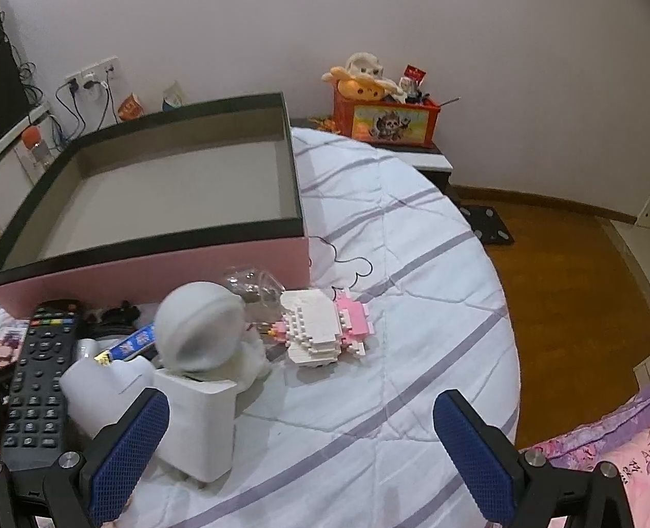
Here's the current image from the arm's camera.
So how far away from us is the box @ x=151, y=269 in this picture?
~182 mm.
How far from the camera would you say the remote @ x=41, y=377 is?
~117 mm.
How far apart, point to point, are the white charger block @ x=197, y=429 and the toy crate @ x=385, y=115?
~1004 mm.
